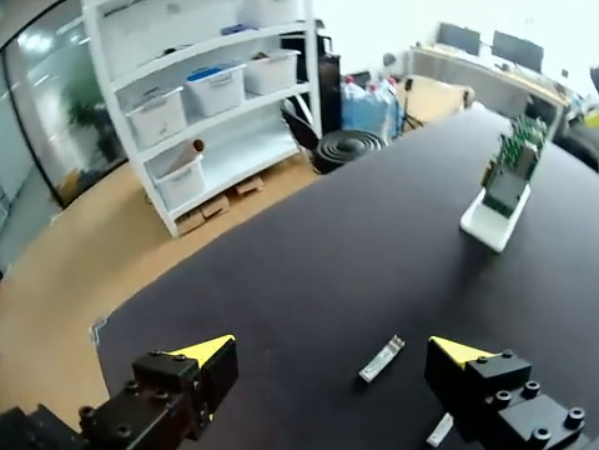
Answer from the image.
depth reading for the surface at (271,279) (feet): 1.0
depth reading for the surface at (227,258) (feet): 1.1
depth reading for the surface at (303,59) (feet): 4.9
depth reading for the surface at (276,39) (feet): 5.2
